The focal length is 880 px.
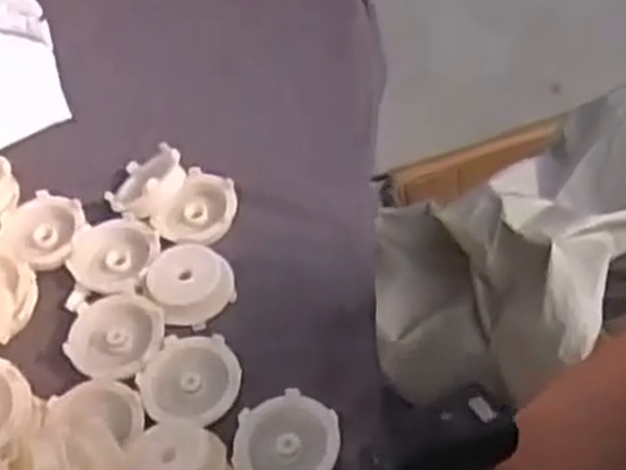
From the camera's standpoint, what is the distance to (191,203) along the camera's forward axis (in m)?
0.569

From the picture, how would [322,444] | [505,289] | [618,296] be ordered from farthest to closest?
[618,296] > [505,289] > [322,444]

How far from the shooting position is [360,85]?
0.757 m

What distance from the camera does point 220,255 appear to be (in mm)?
545

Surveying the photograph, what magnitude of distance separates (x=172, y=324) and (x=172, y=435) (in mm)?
75

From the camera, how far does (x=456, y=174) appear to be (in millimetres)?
1004

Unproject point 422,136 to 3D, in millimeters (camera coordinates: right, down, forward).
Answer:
(215, -193, 1716)

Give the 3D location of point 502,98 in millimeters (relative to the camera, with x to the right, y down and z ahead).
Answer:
(394, -283, 1813)

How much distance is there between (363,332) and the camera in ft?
1.728

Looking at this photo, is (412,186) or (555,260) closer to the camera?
(555,260)

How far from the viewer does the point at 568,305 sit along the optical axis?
58.2 centimetres

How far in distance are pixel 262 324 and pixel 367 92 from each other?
30.4 centimetres

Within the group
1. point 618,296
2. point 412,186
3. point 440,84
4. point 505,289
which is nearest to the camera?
point 505,289

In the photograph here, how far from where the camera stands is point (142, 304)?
52.3 cm

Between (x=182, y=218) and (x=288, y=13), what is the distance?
23.6 cm

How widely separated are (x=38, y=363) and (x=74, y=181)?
0.189 metres

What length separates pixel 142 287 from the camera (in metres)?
0.531

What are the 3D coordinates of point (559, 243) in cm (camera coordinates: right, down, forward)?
(17.1, 0.6, 60.5)

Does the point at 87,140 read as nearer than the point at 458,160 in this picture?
Yes

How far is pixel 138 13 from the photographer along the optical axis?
2.369 ft

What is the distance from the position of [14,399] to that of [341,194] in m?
0.243

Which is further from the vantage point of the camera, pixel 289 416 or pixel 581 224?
pixel 581 224

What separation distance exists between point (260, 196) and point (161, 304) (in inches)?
3.96
